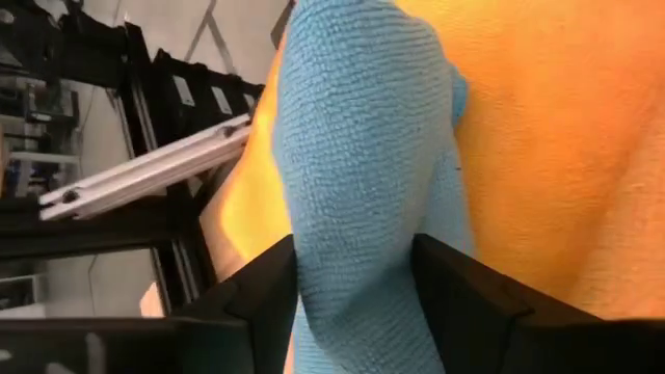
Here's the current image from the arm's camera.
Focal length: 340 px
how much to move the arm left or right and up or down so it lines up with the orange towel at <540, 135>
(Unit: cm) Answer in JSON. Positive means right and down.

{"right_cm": 6.0, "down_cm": -3.3}

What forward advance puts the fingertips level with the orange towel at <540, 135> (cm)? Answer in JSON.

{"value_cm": 1.5}

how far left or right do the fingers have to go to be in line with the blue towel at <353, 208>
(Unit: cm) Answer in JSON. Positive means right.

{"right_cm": -0.4}

